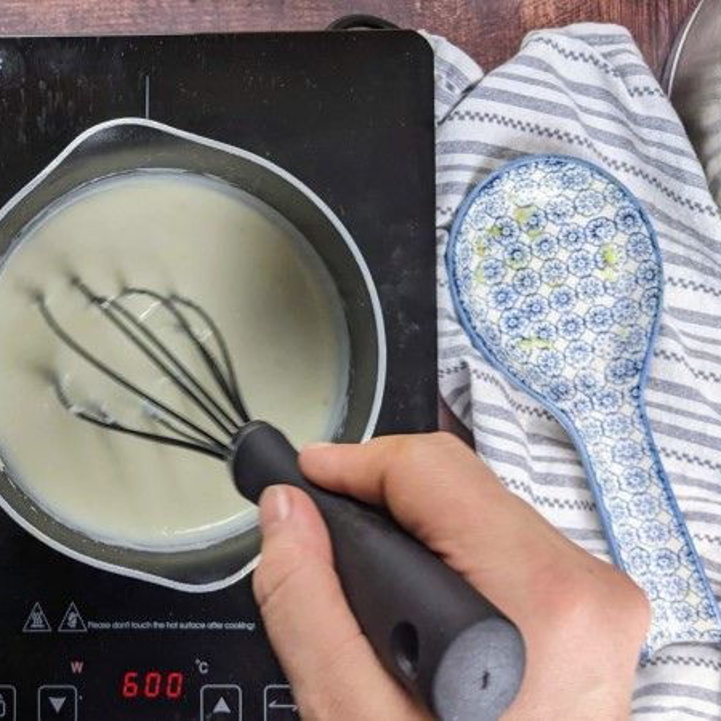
What's the depth of the white sauce in pan located at (165, 261) in this frame, in meters?
=> 0.781 meters
need distance the blue floral pattern spoon rest located at (585, 353) to the surface at (103, 503)
Give it in meters.
=> 0.249 meters
Report the point-to-point distance between the metal whisk located at (172, 367) and the white sauce in pan located at (165, 261). Give it in meters.
=> 0.051 meters
Judging from the image, how far is the surface at (665, 572) from the surface at (475, 294), in meters?
=> 0.162 meters
